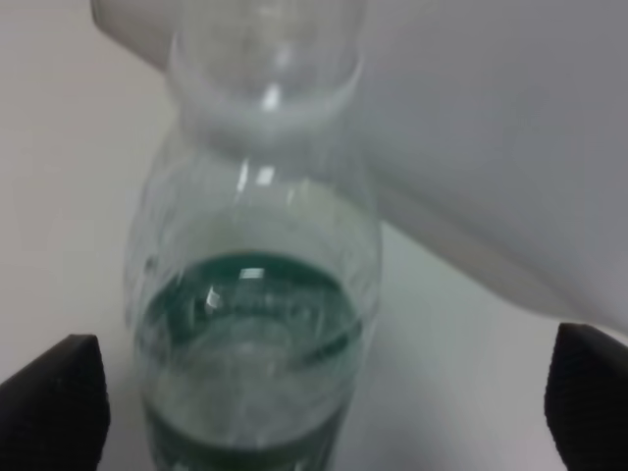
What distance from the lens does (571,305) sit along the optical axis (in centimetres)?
32.5

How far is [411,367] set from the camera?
0.914ft

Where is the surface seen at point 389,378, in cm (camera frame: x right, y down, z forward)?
(3.3, 6.5, 27.2)

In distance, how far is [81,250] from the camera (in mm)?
297

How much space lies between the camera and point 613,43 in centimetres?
24.3

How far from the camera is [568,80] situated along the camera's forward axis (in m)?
0.263

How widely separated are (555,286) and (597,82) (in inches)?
4.57

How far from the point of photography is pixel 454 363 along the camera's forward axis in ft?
0.932

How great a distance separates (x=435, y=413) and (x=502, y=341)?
60mm

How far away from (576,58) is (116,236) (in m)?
0.231

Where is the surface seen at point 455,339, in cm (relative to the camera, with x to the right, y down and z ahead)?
(6.9, 5.1, 29.5)

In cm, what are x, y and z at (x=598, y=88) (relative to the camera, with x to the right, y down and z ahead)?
(12.0, -6.3, 25.8)

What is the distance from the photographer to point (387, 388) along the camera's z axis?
0.882ft

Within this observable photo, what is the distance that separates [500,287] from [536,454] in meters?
0.098

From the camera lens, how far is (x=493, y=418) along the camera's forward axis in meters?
0.264

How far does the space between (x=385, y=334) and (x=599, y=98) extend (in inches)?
5.59

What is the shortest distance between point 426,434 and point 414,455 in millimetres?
12

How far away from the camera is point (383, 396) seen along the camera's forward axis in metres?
0.265
